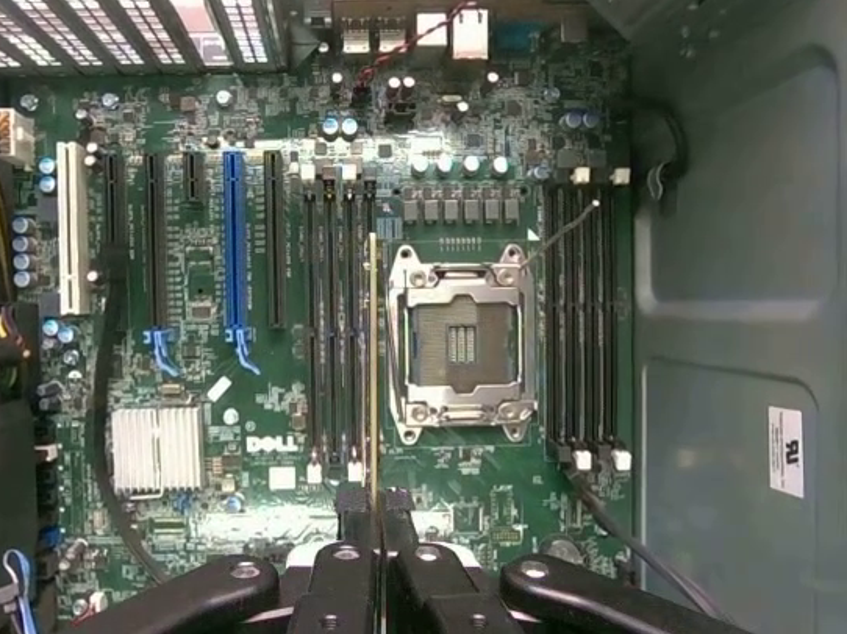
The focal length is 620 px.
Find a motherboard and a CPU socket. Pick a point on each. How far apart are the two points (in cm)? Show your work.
Motherboard: at (308, 261), depth ≈ 31.8 cm
CPU socket: at (461, 328), depth ≈ 31.9 cm
Gap across the image ≈ 8.6 cm
Depth gap = 31.9 − 31.8 = 0.1 cm
Total distance = √(gap across the image² + depth gap²) = √(8.6² + 0.1²) = 8.6 cm
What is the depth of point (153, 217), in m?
0.316
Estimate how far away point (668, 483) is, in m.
0.298
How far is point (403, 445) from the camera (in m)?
0.323
